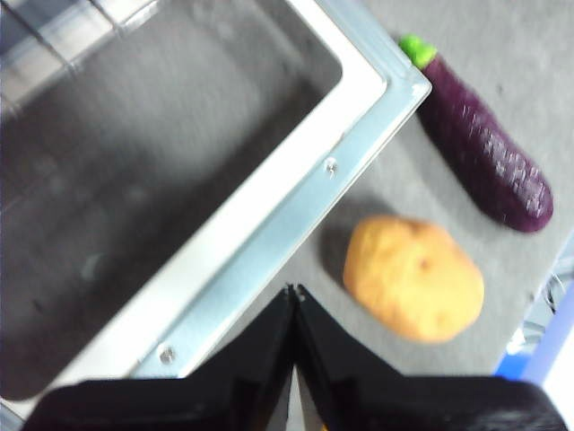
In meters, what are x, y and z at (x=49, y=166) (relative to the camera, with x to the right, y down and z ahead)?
(-0.125, -0.026, 0.211)

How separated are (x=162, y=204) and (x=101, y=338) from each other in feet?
0.26

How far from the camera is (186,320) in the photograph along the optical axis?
7.23 inches

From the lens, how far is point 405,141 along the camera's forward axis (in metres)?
0.29

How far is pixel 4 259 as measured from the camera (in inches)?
7.89

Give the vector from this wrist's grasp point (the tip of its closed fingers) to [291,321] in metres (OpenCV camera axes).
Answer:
(-0.002, -0.002, -0.017)

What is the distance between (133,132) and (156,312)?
104 millimetres

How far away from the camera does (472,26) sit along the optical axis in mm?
320

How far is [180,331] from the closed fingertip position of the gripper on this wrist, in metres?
0.08

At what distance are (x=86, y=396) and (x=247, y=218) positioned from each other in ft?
0.47

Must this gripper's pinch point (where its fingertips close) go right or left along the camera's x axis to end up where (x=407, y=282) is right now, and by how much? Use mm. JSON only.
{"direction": "right", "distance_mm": 60}

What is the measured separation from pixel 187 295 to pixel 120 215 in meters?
0.07

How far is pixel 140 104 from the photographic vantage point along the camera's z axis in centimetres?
22.8

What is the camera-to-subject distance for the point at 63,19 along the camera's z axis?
17.8 centimetres

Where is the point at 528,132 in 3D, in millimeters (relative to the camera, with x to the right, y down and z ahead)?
(190, -68, 332)

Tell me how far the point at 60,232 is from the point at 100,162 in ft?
0.13

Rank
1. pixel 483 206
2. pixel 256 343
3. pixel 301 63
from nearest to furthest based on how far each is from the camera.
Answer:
pixel 256 343 → pixel 301 63 → pixel 483 206

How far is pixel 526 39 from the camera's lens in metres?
0.34

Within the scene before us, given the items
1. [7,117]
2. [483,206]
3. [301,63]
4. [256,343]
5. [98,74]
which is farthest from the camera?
[483,206]

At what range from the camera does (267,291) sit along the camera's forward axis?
24.6 centimetres

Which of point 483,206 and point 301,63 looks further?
point 483,206

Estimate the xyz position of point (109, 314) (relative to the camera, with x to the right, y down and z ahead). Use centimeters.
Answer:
(-9.6, 5.1, 21.4)

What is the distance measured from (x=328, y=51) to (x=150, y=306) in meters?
0.16

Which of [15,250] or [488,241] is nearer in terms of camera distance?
[15,250]

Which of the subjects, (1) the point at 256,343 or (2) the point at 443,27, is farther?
(2) the point at 443,27

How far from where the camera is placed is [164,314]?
0.593 ft

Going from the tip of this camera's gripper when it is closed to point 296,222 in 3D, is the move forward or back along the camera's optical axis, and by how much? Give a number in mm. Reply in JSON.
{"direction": "forward", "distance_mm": 81}
